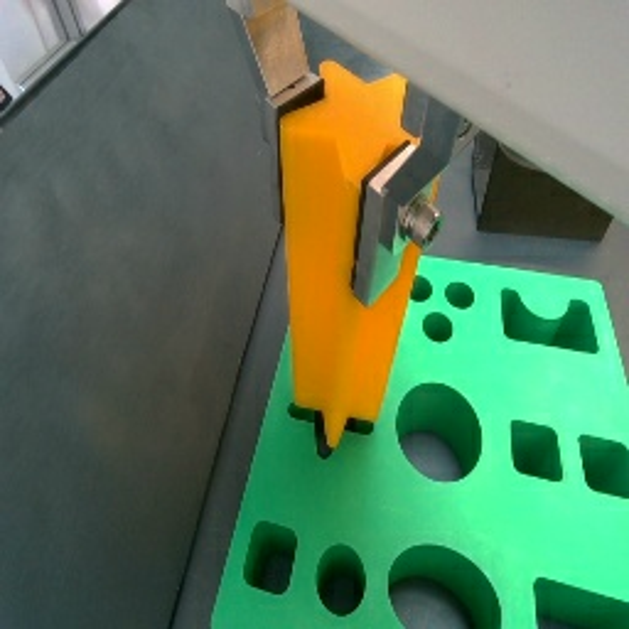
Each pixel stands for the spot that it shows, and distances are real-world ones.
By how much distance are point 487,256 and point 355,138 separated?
0.30 m

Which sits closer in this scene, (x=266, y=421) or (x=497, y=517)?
(x=497, y=517)

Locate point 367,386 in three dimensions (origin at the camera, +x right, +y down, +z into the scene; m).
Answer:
(0.032, 0.027, 0.203)

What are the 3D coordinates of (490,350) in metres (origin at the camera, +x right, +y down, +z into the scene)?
(0.128, 0.017, 0.269)

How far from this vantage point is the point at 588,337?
27.8 cm

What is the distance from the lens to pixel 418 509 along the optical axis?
0.22 m

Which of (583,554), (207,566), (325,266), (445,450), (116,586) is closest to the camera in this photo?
(325,266)

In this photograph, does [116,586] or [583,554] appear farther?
[116,586]

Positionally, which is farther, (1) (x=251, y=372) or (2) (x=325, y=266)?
(1) (x=251, y=372)

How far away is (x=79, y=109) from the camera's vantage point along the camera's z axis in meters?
0.29

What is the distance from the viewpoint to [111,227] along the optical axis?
28.2 centimetres

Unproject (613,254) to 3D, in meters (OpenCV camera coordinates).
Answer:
(0.299, -0.046, 0.372)

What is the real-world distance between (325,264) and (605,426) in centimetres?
20.4

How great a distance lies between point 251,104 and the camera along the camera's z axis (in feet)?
1.44

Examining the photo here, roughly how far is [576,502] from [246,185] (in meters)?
0.33

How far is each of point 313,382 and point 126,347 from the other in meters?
0.14

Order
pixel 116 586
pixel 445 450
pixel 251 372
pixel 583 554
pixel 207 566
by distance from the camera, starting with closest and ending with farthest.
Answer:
pixel 583 554 < pixel 116 586 < pixel 207 566 < pixel 445 450 < pixel 251 372

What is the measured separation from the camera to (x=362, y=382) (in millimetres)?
200

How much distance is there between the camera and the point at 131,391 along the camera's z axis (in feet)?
0.86

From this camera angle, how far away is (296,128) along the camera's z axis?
5.07 inches

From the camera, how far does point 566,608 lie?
20.8 centimetres

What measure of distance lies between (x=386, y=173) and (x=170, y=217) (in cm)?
24.4
